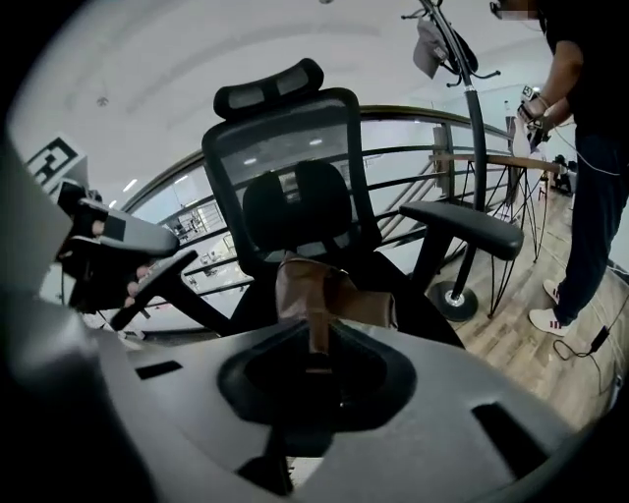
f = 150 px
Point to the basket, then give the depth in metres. I'd need a view that shows the basket, and this one doesn't.
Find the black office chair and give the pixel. (296, 168)
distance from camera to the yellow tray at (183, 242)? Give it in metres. I can't find the yellow tray in this picture.
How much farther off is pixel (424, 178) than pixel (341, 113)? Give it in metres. Estimated 0.36 m.
